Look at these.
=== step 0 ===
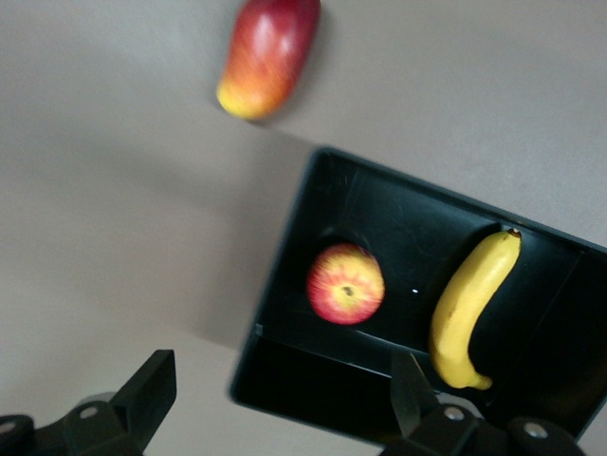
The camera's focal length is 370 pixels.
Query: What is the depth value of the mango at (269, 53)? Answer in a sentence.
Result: It's about 28.7 centimetres away.
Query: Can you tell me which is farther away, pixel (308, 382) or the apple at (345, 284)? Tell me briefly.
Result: Pixel (308, 382).
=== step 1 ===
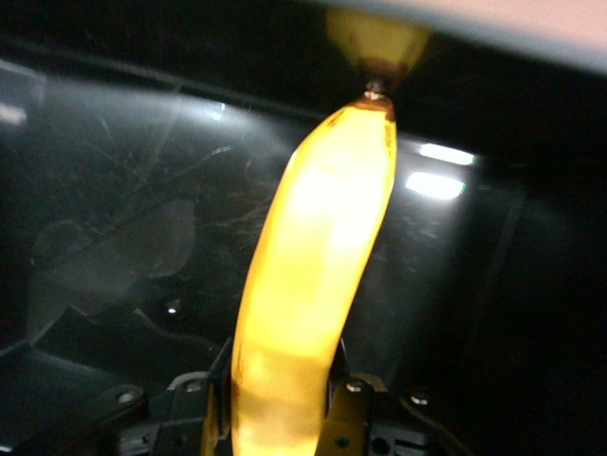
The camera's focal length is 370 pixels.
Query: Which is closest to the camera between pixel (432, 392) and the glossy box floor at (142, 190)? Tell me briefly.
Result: Looks like pixel (432, 392).
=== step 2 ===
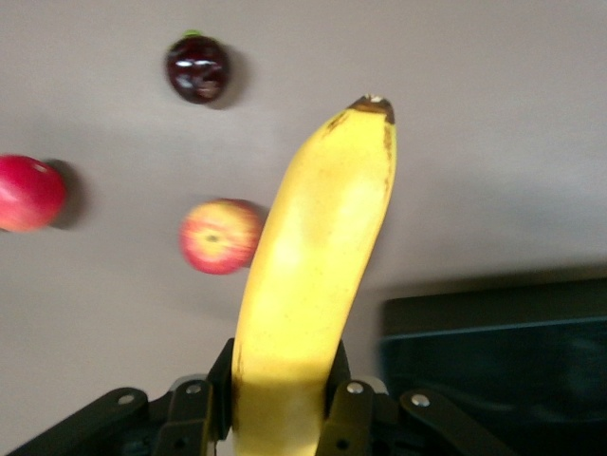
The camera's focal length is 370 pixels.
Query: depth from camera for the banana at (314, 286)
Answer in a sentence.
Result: The banana at (314, 286) sits about 11.5 centimetres away.
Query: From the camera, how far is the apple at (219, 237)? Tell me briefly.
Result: Approximately 33.6 centimetres.
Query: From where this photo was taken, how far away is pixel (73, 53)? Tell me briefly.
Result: Maybe 38.5 centimetres.
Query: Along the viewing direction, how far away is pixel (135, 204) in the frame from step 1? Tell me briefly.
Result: Depth: 17.8 centimetres.
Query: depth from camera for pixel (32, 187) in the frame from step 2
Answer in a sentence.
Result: That's 36.1 centimetres.
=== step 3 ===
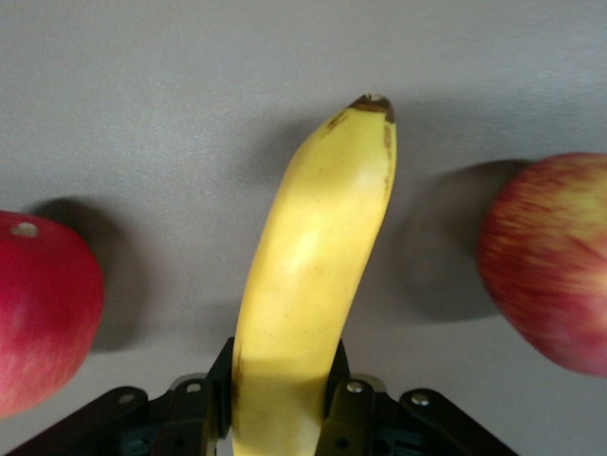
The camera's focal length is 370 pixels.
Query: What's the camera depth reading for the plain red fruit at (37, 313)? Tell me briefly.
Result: Close to 12.0 centimetres.
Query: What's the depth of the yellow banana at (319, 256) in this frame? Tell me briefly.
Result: Maybe 11.2 centimetres.
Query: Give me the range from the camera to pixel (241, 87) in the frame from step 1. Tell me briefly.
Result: Around 15.5 centimetres.
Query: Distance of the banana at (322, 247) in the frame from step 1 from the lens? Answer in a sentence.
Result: That's 10.8 centimetres.
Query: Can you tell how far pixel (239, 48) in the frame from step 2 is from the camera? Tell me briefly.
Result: Somewhere near 36.1 centimetres.
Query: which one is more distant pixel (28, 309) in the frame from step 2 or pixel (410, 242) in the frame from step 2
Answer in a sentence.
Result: The farther one is pixel (28, 309) in the frame from step 2.
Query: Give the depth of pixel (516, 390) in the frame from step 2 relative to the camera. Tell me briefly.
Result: Roughly 38.8 centimetres from the viewpoint.
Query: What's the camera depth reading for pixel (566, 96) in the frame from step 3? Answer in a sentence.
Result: I'd say 15.1 centimetres.
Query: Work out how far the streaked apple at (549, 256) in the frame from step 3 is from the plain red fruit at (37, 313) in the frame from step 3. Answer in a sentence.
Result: My estimate is 16.3 centimetres.
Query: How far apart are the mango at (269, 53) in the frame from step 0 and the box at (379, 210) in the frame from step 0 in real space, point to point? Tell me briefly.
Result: About 18.2 centimetres, straight-line.
